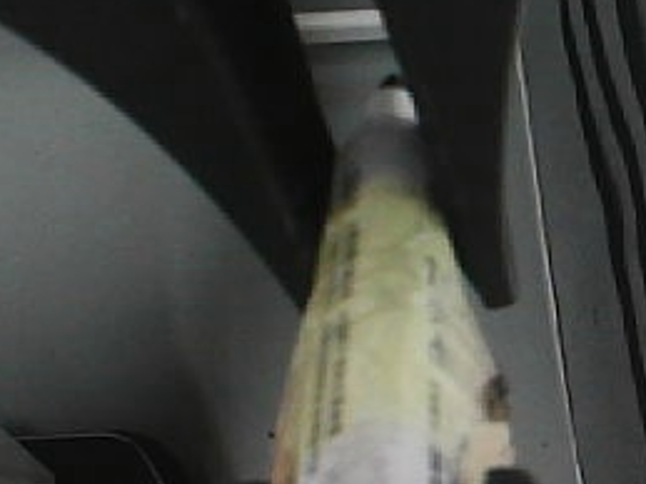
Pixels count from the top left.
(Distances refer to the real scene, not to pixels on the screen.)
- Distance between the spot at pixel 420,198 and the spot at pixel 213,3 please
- 3.5 cm
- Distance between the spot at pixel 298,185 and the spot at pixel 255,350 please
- 102.1 cm
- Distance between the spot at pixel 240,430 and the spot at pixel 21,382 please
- 21.3 cm
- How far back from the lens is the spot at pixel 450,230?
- 14.4 cm
